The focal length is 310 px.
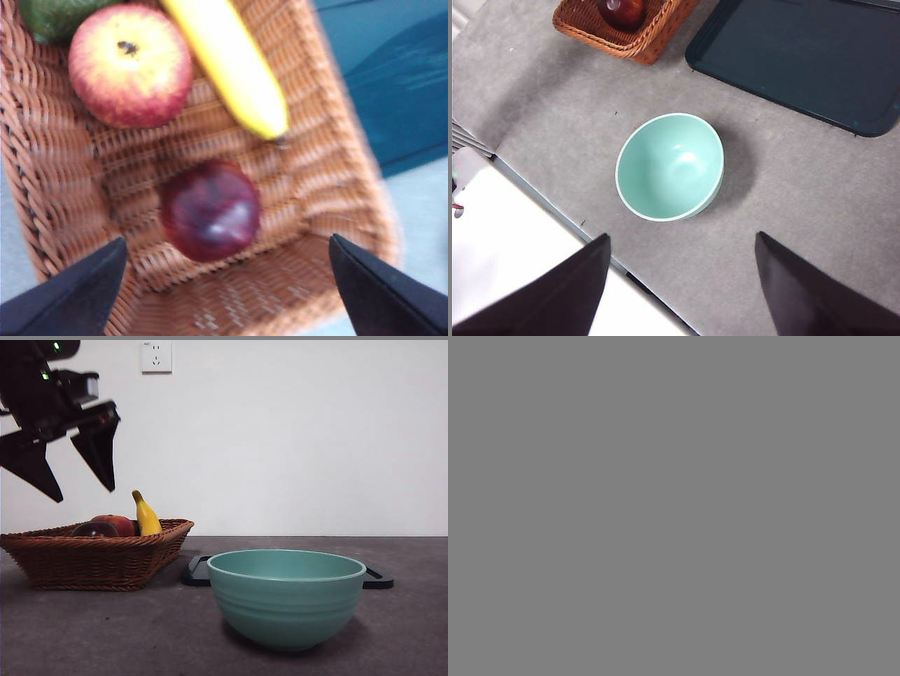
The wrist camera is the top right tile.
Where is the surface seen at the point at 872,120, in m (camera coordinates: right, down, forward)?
(0.194, -0.047, 0.321)

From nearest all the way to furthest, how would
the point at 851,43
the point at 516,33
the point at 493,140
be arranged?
the point at 851,43 < the point at 493,140 < the point at 516,33

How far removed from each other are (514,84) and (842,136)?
518 millimetres

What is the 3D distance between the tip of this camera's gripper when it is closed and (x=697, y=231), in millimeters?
229

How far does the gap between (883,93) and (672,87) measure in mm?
245

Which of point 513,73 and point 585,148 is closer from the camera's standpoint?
point 585,148

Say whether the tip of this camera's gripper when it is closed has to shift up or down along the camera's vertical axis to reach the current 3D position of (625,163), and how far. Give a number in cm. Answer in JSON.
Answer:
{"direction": "up", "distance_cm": 3.5}

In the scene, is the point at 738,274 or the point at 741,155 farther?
the point at 741,155

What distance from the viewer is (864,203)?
301mm

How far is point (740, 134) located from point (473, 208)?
406 mm

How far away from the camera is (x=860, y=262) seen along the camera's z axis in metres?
0.285

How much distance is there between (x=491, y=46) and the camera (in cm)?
61.4

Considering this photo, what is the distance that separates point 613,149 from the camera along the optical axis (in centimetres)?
42.7

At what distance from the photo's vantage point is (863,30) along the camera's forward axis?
1.178 feet

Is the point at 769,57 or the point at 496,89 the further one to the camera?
the point at 496,89

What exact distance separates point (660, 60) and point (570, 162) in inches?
7.59

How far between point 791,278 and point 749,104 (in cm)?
31.5

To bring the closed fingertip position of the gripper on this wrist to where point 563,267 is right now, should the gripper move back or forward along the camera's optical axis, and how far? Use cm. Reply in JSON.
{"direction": "back", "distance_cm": 2.9}

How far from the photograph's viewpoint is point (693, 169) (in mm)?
371

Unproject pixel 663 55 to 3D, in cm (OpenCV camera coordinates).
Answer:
(-2.7, -16.1, 45.5)

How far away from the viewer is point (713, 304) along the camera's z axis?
315 millimetres

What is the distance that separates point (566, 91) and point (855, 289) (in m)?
0.459

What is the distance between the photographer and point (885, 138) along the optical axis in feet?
1.032

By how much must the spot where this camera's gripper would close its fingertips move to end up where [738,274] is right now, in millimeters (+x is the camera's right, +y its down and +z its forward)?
(56, 78, 194)

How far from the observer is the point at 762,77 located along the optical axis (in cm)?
38.3

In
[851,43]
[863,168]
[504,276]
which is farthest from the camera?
[504,276]

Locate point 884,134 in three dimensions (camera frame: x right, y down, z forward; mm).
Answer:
(202, -32, 316)
